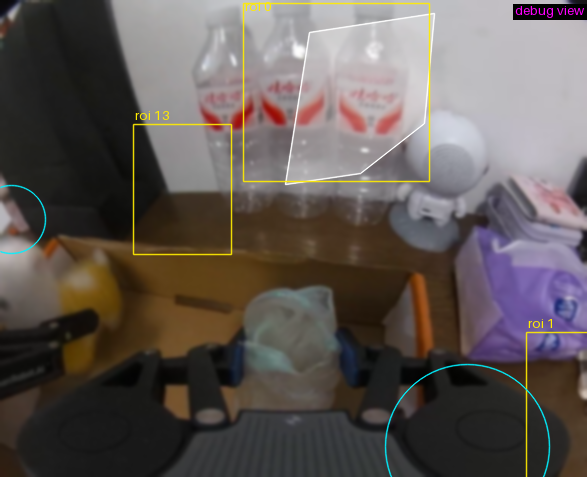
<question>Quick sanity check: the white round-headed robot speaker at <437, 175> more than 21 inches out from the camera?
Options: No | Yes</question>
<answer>No</answer>
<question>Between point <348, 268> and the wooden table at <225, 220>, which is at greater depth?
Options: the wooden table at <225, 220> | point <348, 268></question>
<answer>the wooden table at <225, 220></answer>
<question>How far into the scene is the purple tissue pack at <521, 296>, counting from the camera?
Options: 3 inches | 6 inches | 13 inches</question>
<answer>6 inches</answer>
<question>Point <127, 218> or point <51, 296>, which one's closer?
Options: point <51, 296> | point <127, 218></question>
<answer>point <51, 296></answer>
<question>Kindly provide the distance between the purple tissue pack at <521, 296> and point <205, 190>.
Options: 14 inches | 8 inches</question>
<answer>14 inches</answer>
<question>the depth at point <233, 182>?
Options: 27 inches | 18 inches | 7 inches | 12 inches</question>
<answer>12 inches</answer>
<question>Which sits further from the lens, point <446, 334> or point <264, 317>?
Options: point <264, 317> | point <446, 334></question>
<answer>point <446, 334></answer>
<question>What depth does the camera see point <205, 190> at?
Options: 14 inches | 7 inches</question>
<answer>14 inches</answer>
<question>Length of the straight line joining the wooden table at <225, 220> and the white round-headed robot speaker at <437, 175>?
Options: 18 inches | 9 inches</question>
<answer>9 inches</answer>
